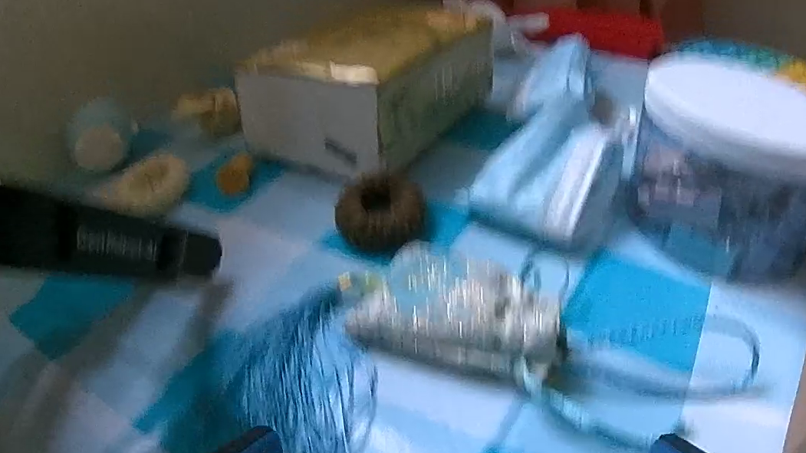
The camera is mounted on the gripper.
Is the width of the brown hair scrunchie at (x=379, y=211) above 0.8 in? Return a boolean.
true
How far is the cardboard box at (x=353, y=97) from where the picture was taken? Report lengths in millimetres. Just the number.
249
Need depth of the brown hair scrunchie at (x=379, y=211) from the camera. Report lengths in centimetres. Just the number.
26.0
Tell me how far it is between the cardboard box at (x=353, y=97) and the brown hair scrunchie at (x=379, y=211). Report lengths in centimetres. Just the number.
5.5
